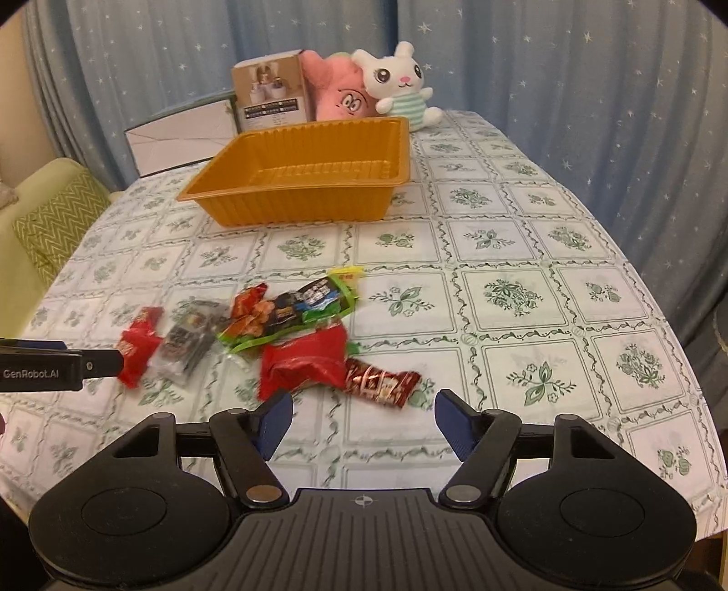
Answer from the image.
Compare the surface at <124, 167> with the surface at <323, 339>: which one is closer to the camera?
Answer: the surface at <323, 339>
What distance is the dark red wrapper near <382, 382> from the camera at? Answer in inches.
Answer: around 8.6 inches
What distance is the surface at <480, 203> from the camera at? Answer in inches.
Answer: around 15.2 inches
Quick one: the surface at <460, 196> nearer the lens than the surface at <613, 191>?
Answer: yes
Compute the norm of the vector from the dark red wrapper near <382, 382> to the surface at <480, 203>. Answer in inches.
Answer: around 11.0 inches
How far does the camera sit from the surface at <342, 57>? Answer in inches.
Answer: around 20.4 inches
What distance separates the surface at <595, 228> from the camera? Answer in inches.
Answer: around 13.2 inches
